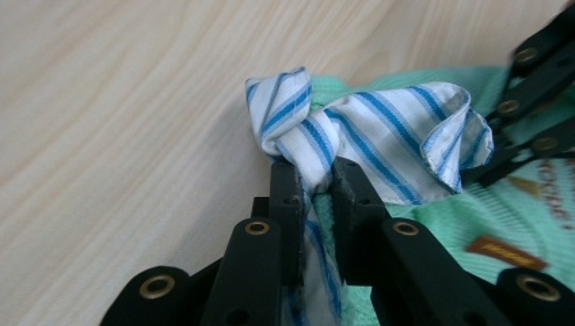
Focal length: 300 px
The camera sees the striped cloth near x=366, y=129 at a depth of 5in.
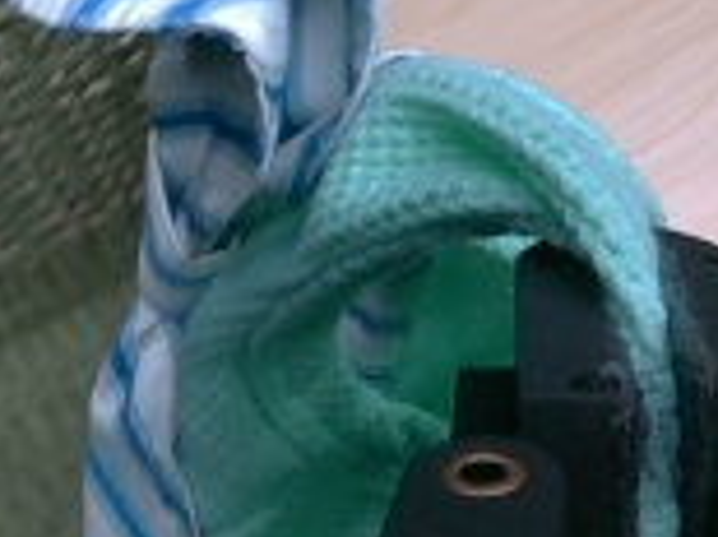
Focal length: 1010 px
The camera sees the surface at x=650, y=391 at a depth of 3in.
